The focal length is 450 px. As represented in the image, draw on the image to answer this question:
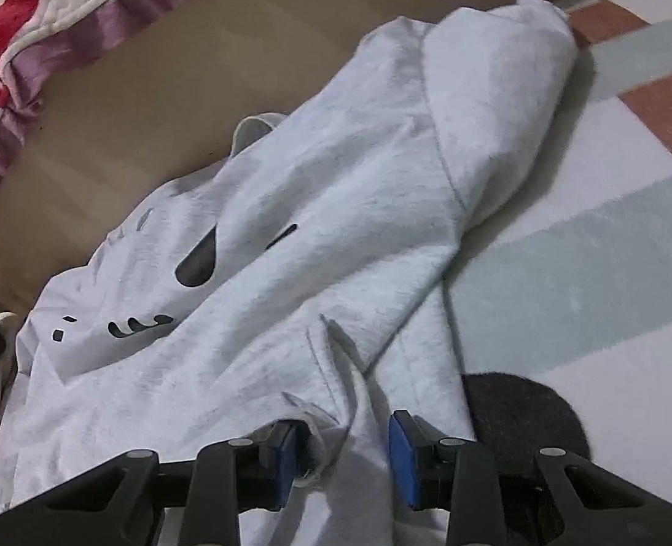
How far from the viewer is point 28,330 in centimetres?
42.6

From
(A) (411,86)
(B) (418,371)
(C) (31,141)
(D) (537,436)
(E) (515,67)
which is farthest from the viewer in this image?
(C) (31,141)

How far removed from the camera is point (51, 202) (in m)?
0.51

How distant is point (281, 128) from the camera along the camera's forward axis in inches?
12.66

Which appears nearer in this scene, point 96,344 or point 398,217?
point 398,217

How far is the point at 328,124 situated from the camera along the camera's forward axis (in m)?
0.26

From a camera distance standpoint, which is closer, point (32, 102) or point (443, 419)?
point (443, 419)

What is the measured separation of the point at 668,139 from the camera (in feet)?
0.54

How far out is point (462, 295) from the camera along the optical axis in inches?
7.33

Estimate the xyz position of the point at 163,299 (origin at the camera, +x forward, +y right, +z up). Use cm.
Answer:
(28.8, -11.4, -1.6)

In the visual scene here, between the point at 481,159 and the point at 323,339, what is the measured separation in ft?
0.33

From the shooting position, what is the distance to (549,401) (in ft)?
0.45

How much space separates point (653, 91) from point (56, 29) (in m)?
0.45

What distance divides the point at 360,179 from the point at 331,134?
4.3 cm

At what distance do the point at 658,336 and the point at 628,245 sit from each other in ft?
0.14

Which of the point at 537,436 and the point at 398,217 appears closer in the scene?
the point at 537,436

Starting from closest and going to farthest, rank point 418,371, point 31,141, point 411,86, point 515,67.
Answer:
point 418,371
point 515,67
point 411,86
point 31,141

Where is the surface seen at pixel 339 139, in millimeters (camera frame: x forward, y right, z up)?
(238, 2, 72)

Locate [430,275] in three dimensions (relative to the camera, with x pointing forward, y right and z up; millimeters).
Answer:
(189, 40, -1)

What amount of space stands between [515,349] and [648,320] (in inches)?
2.02

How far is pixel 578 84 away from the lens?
0.728 feet

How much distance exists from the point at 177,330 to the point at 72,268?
1.424 ft

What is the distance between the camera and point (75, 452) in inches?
11.27
